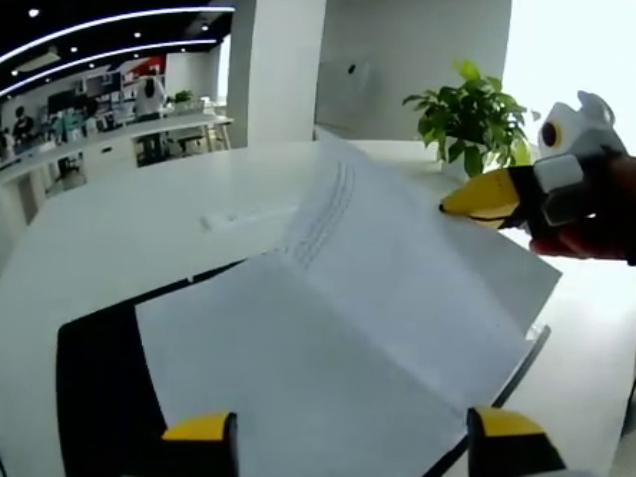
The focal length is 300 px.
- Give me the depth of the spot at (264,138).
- Approx. 2.804 meters
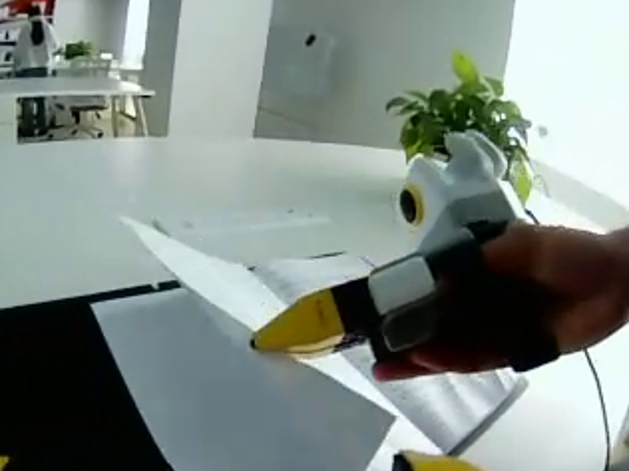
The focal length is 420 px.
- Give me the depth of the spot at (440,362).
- Approx. 0.227 meters
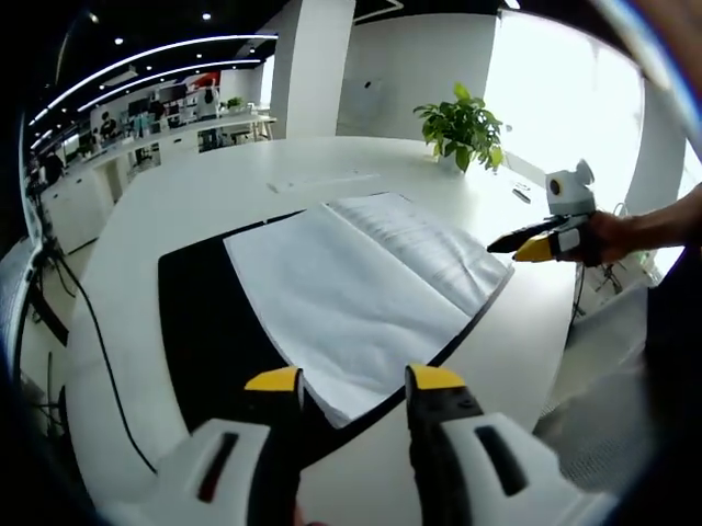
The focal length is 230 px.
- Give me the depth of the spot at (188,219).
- Approx. 0.338 meters
